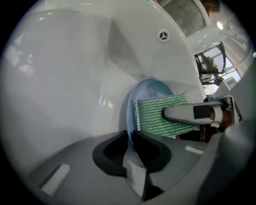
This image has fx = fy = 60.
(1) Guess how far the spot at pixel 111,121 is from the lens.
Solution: 9.7 cm
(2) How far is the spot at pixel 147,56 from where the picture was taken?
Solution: 11.5 cm
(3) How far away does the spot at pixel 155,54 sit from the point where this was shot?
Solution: 10.9 cm
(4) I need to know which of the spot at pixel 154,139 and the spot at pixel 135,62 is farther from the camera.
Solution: the spot at pixel 135,62
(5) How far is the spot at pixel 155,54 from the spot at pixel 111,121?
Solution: 16.6 cm
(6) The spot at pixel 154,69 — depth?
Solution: 14.5 cm
